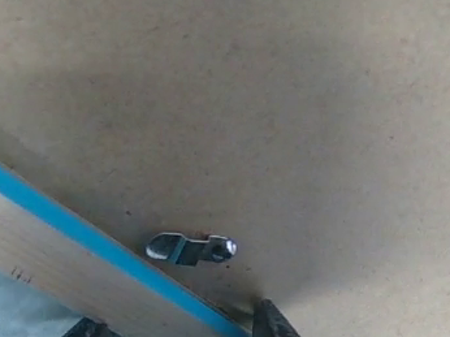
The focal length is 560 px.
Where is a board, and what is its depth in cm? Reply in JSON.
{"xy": [446, 108], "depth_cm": 12.7}
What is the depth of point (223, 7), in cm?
9.9
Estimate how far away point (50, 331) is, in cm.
15.0
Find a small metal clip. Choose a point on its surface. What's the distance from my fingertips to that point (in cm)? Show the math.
Where the fingertips would meet: at (189, 307), depth ≈ 14.9 cm
Small metal clip: at (171, 247), depth ≈ 13.1 cm
Ahead = object depth - fingertip depth = 13.1 - 14.9 = -1.8 cm
Right of the fingertips ≈ -0.4 cm
Down from the fingertips ≈ -1.6 cm
Total distance = √(ahead² + right² + down²) = √((-1.8)² + (-0.4)² + (-1.6)²) = 2.4 cm
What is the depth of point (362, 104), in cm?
12.0
